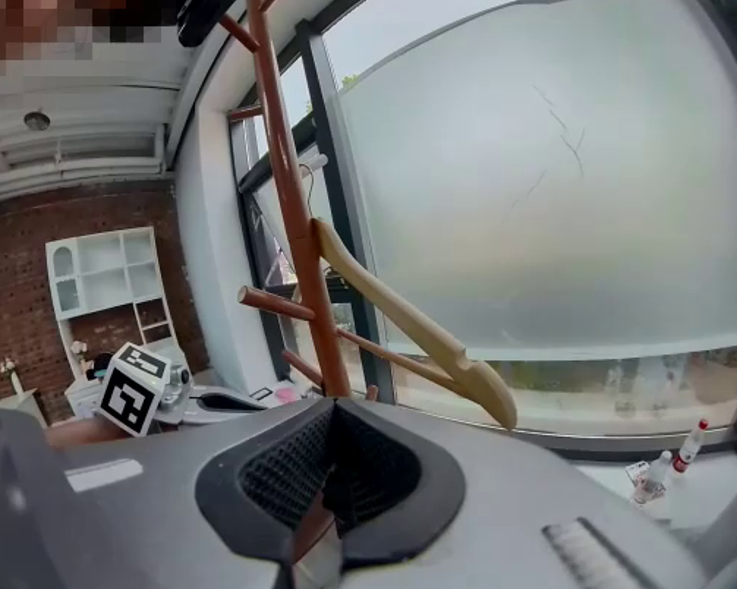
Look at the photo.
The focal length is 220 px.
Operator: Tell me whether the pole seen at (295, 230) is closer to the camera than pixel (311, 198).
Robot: Yes
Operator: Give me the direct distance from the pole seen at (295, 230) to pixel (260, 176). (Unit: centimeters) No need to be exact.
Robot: Close to 131 centimeters.
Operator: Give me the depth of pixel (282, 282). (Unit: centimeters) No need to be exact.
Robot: That's 158 centimeters.
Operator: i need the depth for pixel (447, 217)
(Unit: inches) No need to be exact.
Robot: It's 30 inches away.
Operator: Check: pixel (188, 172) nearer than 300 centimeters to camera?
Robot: Yes
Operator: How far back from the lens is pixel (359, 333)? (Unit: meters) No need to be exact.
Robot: Its depth is about 0.97 meters.
